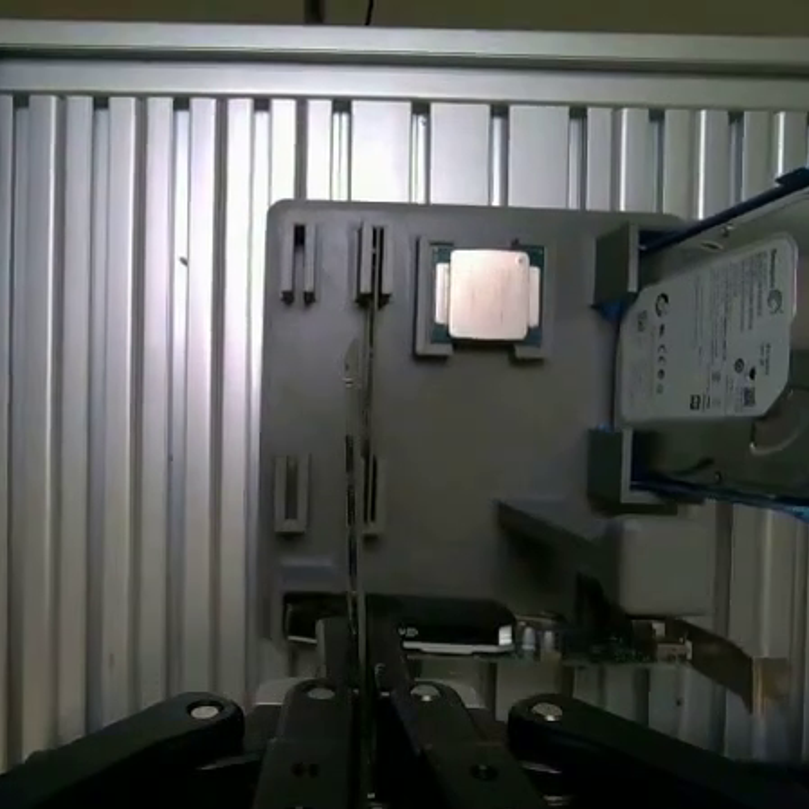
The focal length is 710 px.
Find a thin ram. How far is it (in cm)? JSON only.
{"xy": [368, 388], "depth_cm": 34.7}
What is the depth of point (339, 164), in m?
0.355
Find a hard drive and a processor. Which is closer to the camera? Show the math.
Hard drive: at (716, 361), depth ≈ 26.5 cm
Processor: at (487, 296), depth ≈ 33.4 cm
Comparison: 26.5 < 33.4
Closer to the camera: hard drive
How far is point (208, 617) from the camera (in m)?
0.356
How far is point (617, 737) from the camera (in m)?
0.096
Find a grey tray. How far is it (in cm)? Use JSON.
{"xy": [483, 476], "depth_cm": 34.9}
